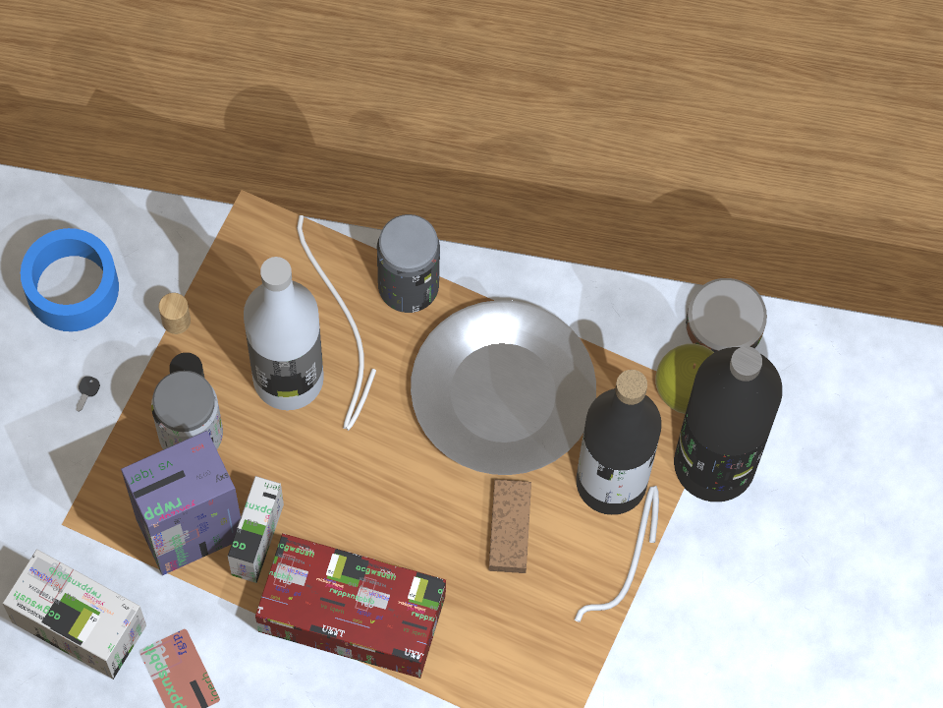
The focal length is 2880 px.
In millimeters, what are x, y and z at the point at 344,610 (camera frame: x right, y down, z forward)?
(-130, 261, 2932)

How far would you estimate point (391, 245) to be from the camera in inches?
118.28

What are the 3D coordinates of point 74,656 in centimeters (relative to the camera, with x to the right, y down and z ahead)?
(-41.0, 31.2, 296.8)

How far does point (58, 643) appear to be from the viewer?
9.679 ft

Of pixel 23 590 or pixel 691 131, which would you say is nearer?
pixel 23 590

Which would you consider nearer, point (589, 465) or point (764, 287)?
point (589, 465)

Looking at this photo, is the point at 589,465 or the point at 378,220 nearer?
the point at 589,465

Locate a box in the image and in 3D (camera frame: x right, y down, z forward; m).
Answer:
(255, 529), at (-0.221, 0.180, 2.950)

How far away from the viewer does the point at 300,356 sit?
293.4cm

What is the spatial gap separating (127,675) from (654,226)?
1149 mm

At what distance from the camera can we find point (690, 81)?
3.89 meters

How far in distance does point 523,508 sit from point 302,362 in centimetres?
28.3

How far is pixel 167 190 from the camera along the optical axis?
3.82 meters

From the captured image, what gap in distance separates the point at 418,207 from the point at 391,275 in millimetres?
802

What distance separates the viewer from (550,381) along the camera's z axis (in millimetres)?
3087

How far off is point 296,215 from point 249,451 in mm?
276

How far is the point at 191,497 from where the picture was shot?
2857mm

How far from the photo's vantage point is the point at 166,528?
9.432ft
